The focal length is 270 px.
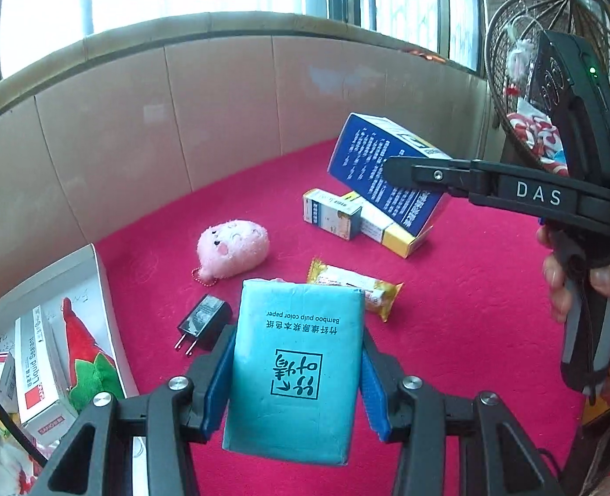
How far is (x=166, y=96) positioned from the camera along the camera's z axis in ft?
1.026

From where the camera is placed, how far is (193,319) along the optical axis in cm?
20.4

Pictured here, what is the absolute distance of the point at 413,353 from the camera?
0.198 metres

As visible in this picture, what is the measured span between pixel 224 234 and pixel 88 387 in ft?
0.605

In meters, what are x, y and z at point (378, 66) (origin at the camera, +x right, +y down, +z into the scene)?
(0.200, -0.489, 0.592)

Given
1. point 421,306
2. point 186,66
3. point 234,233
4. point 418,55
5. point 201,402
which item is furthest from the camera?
point 418,55

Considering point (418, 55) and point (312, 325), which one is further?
point (418, 55)

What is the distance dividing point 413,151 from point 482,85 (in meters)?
2.047

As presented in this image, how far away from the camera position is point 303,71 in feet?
1.491

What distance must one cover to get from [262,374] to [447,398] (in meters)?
0.067

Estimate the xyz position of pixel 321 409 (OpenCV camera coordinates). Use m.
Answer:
(0.006, 0.057, 0.085)

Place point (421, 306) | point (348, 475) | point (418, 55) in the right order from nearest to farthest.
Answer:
1. point (348, 475)
2. point (421, 306)
3. point (418, 55)

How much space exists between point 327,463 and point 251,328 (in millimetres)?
60

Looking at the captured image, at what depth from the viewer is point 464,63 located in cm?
125.4

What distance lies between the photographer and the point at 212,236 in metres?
0.254

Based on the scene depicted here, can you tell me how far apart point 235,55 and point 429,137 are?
92.9cm

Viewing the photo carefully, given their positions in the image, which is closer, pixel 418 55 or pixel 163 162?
pixel 163 162

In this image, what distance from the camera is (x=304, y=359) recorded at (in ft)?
0.304

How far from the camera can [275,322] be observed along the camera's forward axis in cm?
9.8

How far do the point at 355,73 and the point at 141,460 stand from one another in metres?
0.755

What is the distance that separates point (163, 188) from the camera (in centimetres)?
37.8

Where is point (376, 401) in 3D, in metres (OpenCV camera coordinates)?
(0.023, 0.049, 0.075)

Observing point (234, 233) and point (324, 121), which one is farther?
point (324, 121)
